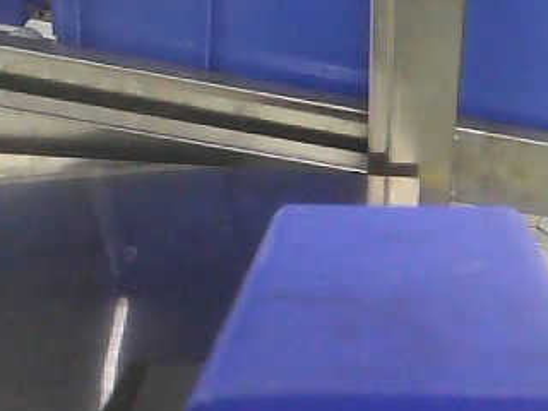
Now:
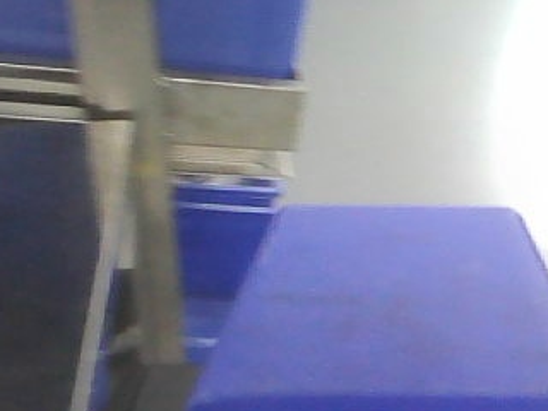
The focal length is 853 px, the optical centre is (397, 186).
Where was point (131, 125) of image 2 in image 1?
[414, 183]
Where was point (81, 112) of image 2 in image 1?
[363, 159]
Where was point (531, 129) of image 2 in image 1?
out of view
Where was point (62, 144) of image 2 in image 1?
[340, 199]
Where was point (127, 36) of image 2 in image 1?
[426, 81]
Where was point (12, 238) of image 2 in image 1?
hidden
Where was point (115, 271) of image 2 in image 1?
hidden
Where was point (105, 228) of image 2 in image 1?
hidden
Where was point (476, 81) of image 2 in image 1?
out of view
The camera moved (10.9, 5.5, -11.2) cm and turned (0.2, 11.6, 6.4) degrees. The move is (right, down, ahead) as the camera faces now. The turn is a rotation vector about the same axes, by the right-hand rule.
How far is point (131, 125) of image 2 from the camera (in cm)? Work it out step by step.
Match in image 1: (414, 183)
Lens distortion: small
Corrected for the turn = (414, 183) rotated by (-0.2, -11.6, -6.4) degrees = (240, 194)
Shift in x = 240 - 131 = 109 px
Pixels from centre = 240 - 397 = -157 px
Depth = (focal length * move right - pixels from centre * move ahead) / shift = (853 * 10.9 - (-157) * (-11.2)) / 109 = (9297.7 - 1758.4) / 109 = 7539.3 / 109 = 69.2 cm
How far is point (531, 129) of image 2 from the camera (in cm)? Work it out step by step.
Match in image 1: out of view, so can't triangulate
Estimated depth ≈ 230.6 cm
